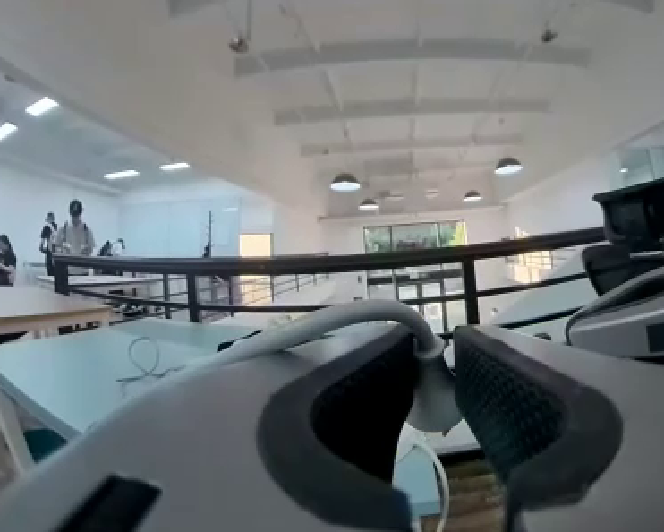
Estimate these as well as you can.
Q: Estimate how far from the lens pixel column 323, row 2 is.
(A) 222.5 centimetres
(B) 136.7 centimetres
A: A
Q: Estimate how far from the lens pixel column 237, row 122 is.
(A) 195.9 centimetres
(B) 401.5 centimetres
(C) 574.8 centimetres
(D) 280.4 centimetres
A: B
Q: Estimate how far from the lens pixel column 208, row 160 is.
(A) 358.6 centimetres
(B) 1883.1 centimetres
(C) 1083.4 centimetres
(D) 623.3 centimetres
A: A
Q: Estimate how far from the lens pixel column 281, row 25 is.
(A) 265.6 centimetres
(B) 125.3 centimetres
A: A
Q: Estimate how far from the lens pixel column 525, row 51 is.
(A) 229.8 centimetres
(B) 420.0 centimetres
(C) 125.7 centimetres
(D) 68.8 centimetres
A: A
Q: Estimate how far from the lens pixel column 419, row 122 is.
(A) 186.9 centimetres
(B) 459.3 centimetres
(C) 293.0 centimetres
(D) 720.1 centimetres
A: B
